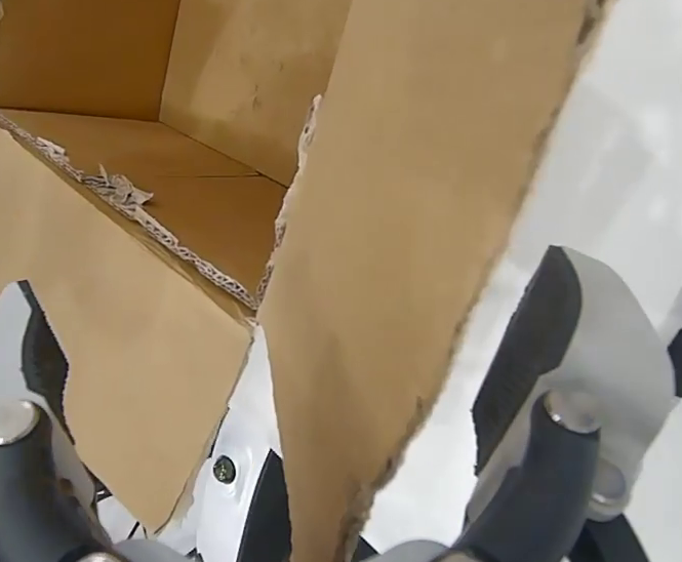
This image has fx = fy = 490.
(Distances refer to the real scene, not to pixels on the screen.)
The spot at (451, 441) lies at a distance from the spot at (171, 50) of about 40.0 centimetres.
From the viewpoint of this photo, the spot at (439, 474) is 36.2 centimetres away.
A straight line from the spot at (439, 474) to the spot at (283, 72) would be 31.0 centimetres long.
In the real scene, the spot at (80, 5) and the spot at (671, 117) are separated by 41.2 centimetres, point to point.
Comparing the spot at (171, 50) with the spot at (283, 72), the nearer to the camera is the spot at (283, 72).
Along the camera's viewing axis, the spot at (80, 5) is 35.7 centimetres out.
